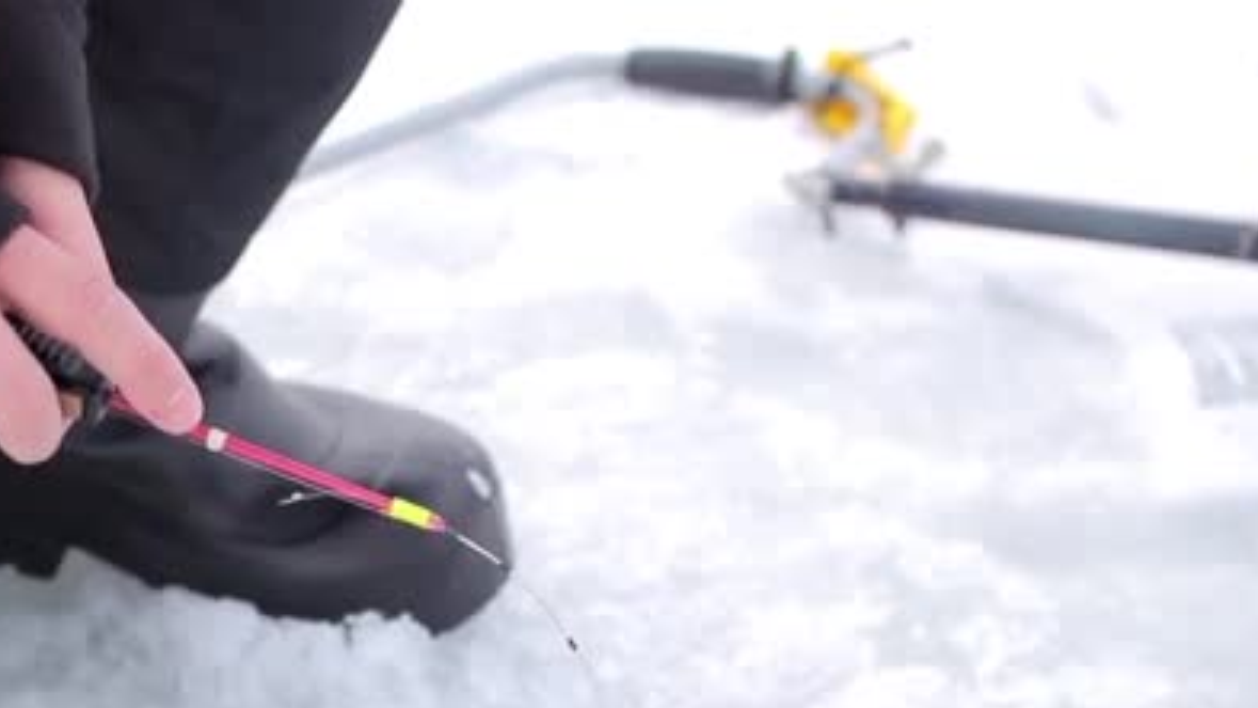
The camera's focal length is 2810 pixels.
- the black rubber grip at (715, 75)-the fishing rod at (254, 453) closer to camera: fishing rod
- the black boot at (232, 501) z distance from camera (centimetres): 138.9
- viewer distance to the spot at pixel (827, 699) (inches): 54.6
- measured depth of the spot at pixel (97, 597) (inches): 57.4
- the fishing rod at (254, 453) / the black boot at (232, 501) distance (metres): 0.189
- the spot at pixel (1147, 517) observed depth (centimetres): 149.9
